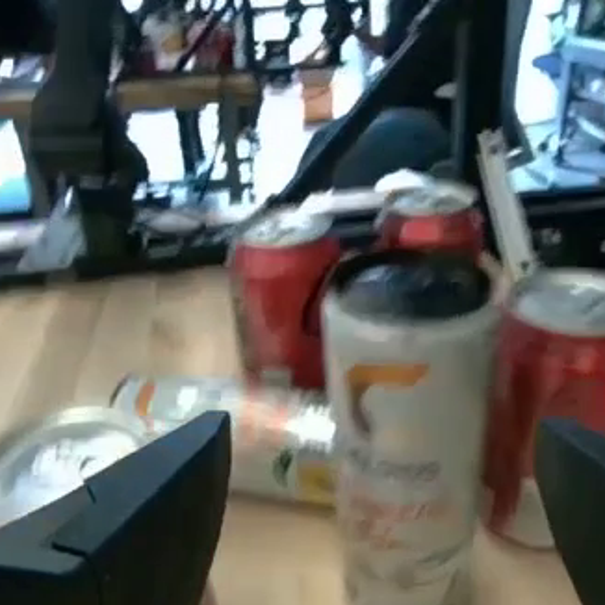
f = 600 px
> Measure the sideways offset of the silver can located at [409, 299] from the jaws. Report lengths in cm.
1.4 cm to the right, approximately.
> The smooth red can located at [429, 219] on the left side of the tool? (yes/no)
No.
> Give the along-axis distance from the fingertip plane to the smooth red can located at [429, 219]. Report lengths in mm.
Estimated 249 mm.
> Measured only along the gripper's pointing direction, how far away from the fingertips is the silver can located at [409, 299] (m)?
Something like 0.086 m.
